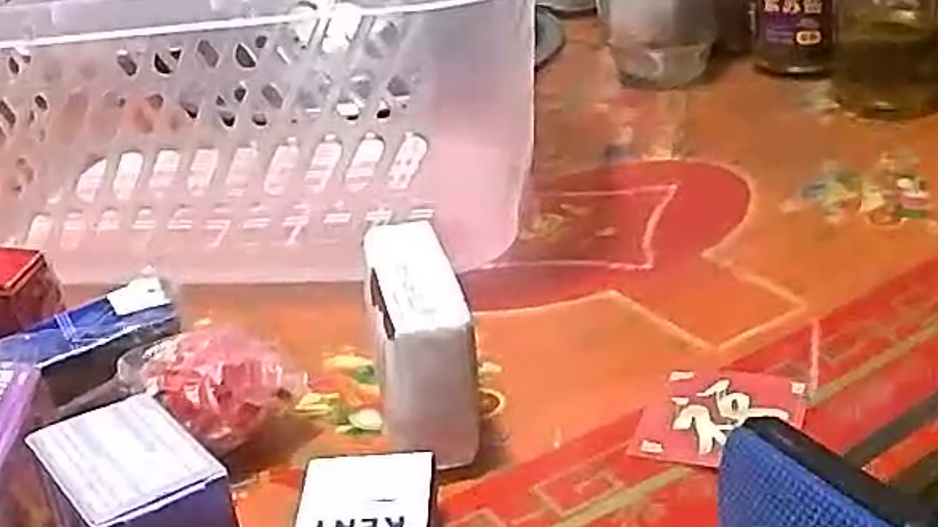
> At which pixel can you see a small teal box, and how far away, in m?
I can't answer that: there isn't a small teal box in the photo.
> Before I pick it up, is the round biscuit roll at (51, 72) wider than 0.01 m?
I don't see a round biscuit roll.
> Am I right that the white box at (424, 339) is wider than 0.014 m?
Yes.
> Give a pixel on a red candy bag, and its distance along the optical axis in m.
(224, 379), 0.36 m
